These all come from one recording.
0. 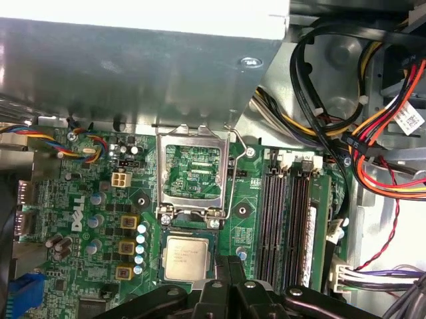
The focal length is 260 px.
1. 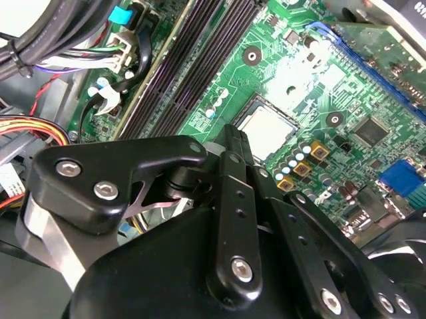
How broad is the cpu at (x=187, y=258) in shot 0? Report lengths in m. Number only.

0.034

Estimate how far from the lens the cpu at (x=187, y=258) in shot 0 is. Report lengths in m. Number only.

0.190

